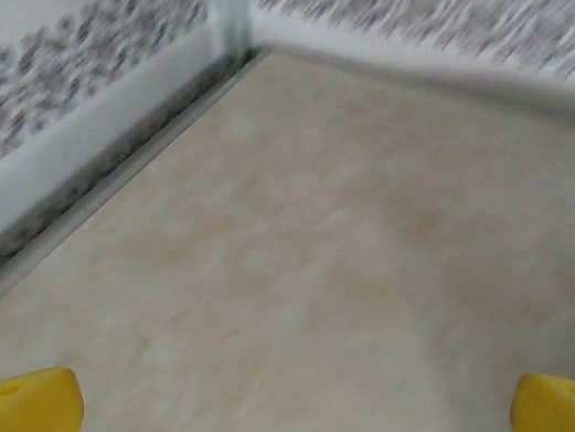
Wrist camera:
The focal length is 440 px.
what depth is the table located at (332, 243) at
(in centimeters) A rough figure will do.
32
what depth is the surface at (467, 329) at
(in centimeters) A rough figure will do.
27
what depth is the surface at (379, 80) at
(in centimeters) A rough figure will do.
48
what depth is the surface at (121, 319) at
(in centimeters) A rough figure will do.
28
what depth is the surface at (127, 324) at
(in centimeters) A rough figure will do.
28
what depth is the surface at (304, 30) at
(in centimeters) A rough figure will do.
51
